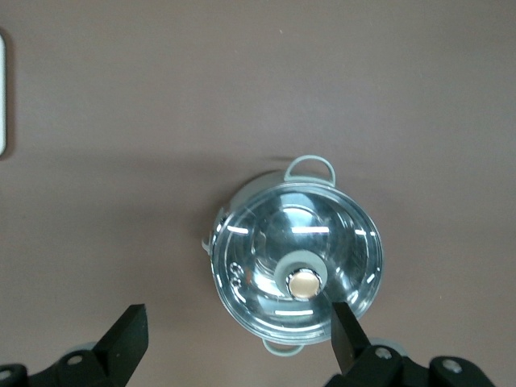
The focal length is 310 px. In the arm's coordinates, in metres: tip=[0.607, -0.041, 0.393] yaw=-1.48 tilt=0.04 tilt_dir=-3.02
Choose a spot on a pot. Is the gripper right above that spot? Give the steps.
Pot: pixel (297, 269)
Spot straight below the gripper: (249, 208)
Error right in the image ≈ 0.059 m
Error up in the image ≈ -0.070 m
Image right, in the arm's axes = (cos(yaw), sin(yaw)) = (cos(-1.48), sin(-1.48)) = (0.091, -0.996)
Image up, in the arm's axes = (-sin(yaw), cos(yaw)) = (0.996, 0.091)
Move = error right · image right + error up · image up = 0.059 · (0.091, -0.996) + (-0.070) · (0.996, 0.091) = (-0.064, -0.065) m
New position = tip + move = (0.607, -0.041) + (-0.064, -0.065) = (0.543, -0.106) m
Length of the move = √((-0.064)² + (-0.065)²) = 0.091 m
Lined up (within 0.02 m)? 0.091 ≥ 0.02, so no
